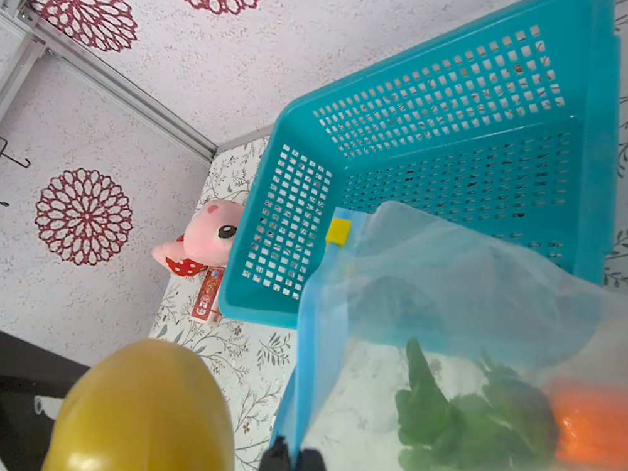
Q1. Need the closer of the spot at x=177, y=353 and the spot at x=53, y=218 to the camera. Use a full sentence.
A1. Comparing how far the spot at x=177, y=353 and the spot at x=53, y=218 are from the camera, the nearer is the spot at x=177, y=353.

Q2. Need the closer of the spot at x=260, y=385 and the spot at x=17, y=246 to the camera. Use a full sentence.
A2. Comparing how far the spot at x=260, y=385 and the spot at x=17, y=246 are from the camera, the nearer is the spot at x=260, y=385.

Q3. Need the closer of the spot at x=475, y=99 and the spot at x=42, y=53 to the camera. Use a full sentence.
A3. Comparing how far the spot at x=475, y=99 and the spot at x=42, y=53 are from the camera, the nearer is the spot at x=475, y=99.

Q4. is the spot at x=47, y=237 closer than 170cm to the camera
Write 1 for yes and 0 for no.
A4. 1

